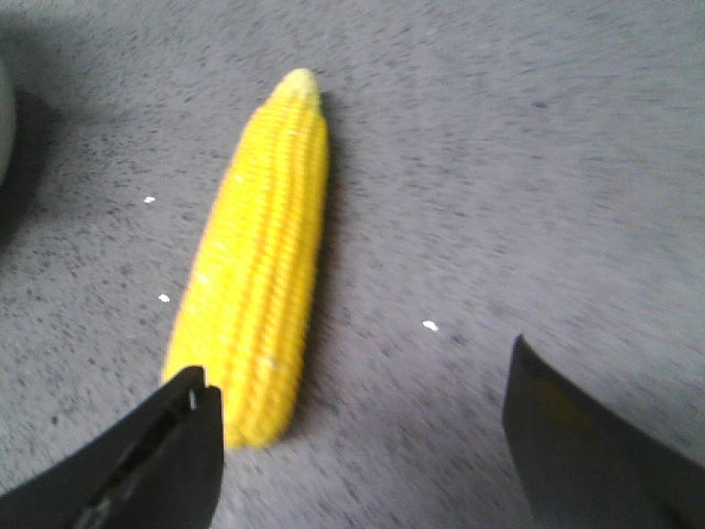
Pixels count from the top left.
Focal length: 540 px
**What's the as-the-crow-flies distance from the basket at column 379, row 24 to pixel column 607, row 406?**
I don't see the basket anywhere in the frame.

